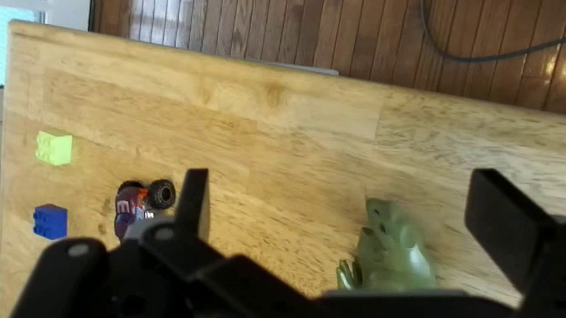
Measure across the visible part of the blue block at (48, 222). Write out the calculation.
True size ≈ 3.5 cm
Edges: (34, 222), (67, 222)
Size in pixels = 67 - 34 = 33 px
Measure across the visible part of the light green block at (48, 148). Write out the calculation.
True size ≈ 3.7 cm
Edges: (36, 147), (71, 150)
Size in pixels = √((71 - 36)² + (150 - 147)²) = 35 px
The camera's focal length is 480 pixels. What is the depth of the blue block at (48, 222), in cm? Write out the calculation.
Depth = focal length × true size / size in pixels = 480 × 3.5 / 33 = 50.9 cm
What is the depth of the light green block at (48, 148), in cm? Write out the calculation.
Depth = focal length × true size / size in pixels = 480 × 3.7 / 35 = 50.7 cm
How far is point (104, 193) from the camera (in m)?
0.50
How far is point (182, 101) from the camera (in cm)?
43.4
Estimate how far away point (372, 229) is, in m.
0.32
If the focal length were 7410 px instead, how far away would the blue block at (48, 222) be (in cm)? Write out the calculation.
Depth = focal length × true size / size in pixels = 7410 × 3.5 / 33 = 785.9 cm
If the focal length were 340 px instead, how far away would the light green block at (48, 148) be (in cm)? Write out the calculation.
Depth = focal length × true size / size in pixels = 340 × 3.7 / 35 = 35.9 cm
